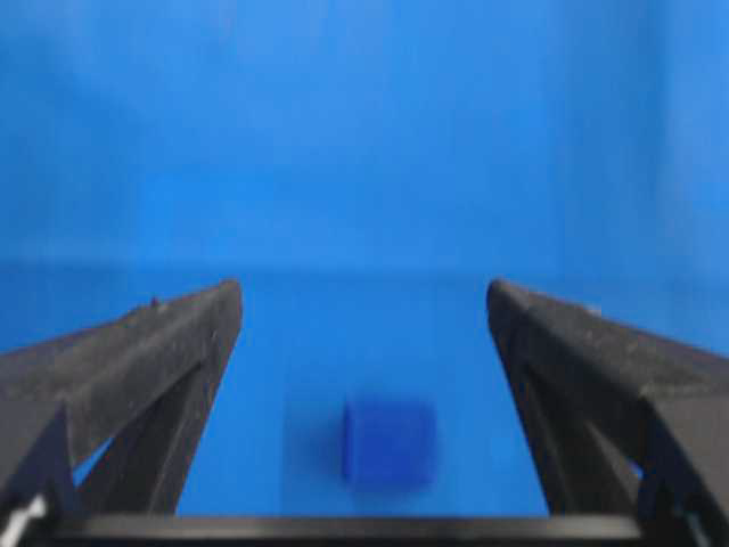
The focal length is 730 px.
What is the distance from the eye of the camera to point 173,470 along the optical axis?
0.130m

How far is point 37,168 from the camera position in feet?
1.273

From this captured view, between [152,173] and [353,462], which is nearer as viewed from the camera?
[353,462]

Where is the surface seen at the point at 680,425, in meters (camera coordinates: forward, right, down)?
(0.088, 0.040, 0.019)

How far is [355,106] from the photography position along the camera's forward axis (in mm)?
397

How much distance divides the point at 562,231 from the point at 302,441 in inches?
6.64

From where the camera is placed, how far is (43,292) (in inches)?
14.41

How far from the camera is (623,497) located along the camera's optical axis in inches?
4.77

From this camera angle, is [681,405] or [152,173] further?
[152,173]

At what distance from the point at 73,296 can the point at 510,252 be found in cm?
22.3

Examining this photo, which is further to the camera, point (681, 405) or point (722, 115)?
point (722, 115)

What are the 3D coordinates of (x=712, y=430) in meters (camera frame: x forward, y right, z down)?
(0.088, 0.044, 0.020)

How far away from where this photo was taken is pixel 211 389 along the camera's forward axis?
0.484ft

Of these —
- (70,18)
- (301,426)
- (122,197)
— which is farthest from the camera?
(70,18)

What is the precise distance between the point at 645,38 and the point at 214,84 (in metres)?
0.245

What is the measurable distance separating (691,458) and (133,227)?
331 mm

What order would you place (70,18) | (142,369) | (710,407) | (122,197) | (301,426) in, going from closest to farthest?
(710,407) < (142,369) < (301,426) < (122,197) < (70,18)

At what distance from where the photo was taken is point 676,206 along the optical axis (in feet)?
1.238

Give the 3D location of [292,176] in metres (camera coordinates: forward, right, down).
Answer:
(0.385, -0.032, -0.049)

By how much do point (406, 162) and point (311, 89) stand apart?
2.68 inches

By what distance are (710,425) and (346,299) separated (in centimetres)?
27.9

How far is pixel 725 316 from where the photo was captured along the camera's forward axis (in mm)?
359

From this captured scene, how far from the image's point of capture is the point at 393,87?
40.1 centimetres
